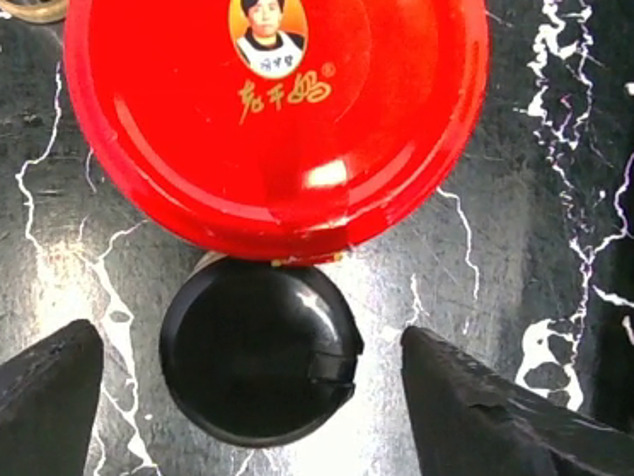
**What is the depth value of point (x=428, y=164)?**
~104 mm

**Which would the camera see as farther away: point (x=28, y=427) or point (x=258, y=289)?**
point (x=258, y=289)

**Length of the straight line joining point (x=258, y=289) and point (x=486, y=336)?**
~140 mm

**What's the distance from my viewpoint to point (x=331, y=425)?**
~242 mm

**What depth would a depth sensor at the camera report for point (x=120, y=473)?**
~233 mm

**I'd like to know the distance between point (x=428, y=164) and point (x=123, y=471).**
~183 mm

